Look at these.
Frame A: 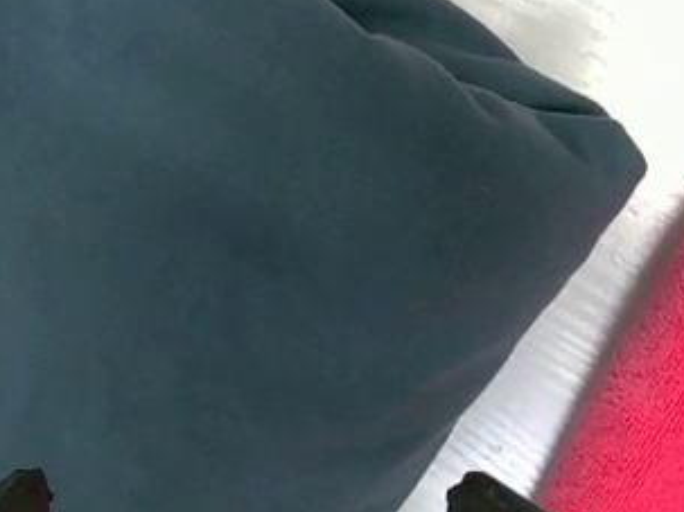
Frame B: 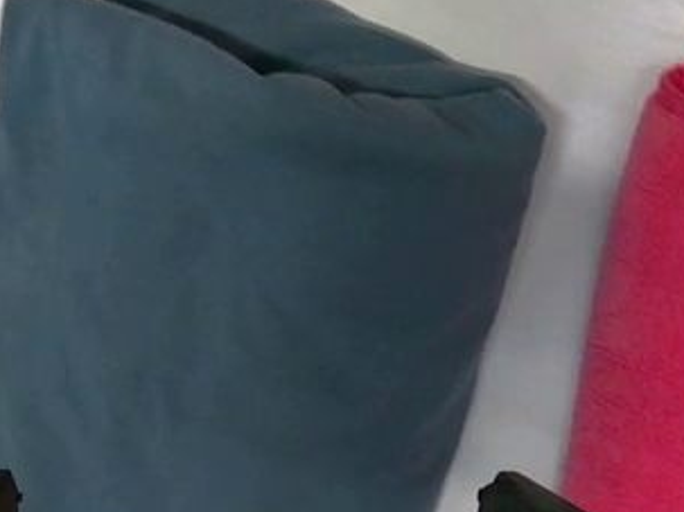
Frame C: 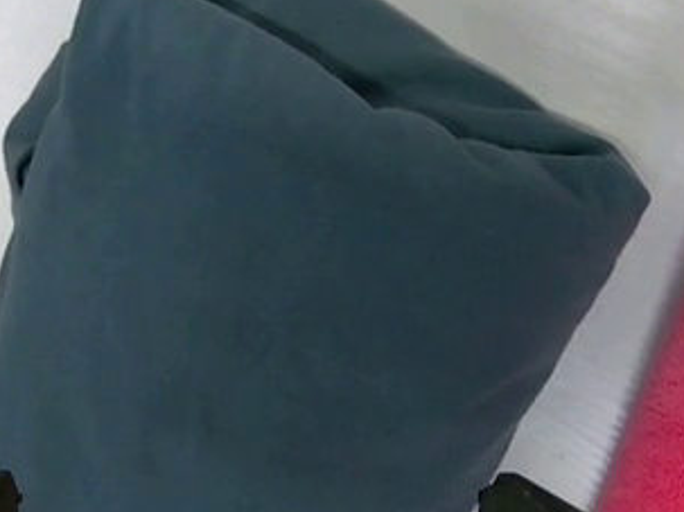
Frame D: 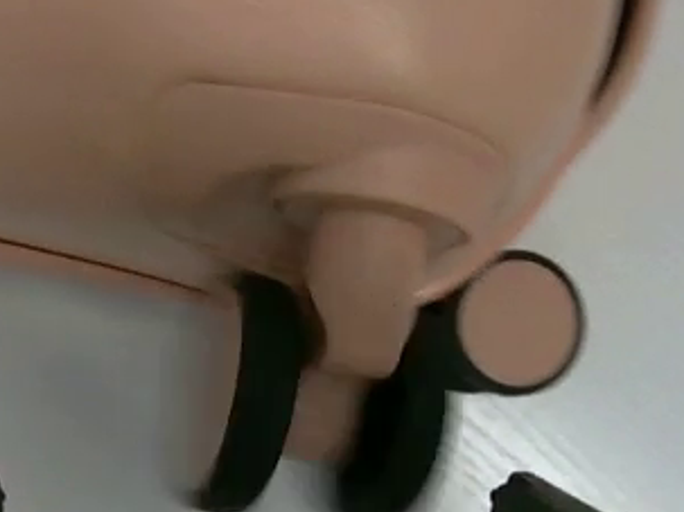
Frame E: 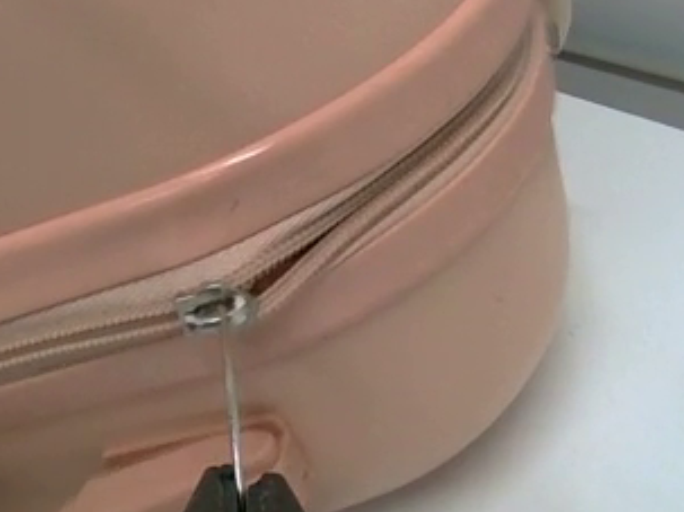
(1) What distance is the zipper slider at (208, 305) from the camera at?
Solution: Roughly 6 in.
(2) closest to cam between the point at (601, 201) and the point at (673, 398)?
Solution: The point at (673, 398).
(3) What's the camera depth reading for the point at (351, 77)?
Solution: Roughly 6 in.
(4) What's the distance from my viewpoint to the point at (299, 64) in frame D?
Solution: Roughly 6 in.
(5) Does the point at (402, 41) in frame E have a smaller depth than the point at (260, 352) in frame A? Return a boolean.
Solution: True
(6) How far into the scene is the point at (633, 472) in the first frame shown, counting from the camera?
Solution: Roughly 9 in.
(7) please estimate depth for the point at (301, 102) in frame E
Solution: Roughly 6 in.
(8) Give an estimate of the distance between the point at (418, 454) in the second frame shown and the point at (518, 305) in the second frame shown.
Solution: Roughly 2 in.
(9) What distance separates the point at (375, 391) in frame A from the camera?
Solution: Roughly 8 in.
